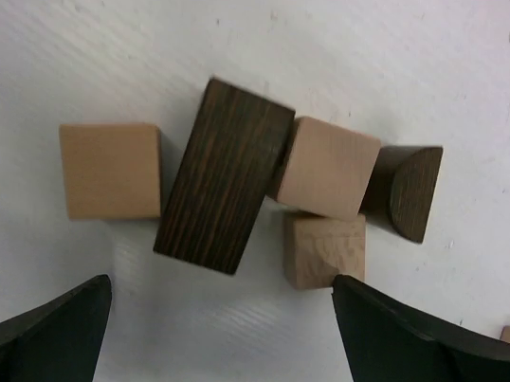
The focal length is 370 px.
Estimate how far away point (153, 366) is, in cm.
16.0
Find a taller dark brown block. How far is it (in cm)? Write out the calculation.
Pixel: (234, 151)
Opposite edges: (195, 264), (254, 94)
Size in pixels = sqrt((254 - 195)**2 + (264 - 94)**2) = 180 px
True size ~ 5.6 cm
Distance from the camera = focal length * true size / size in pixels = 370 * 5.6 / 180 = 11.5 cm
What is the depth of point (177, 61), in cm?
13.1
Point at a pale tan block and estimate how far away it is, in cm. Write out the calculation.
Pixel: (110, 160)
Opposite edges: (63, 171), (159, 171)
Size in pixels = 159 - 63 = 96 px
True size ~ 2.8 cm
Distance from the camera = focal length * true size / size in pixels = 370 * 2.8 / 96 = 10.8 cm
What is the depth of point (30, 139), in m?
0.13
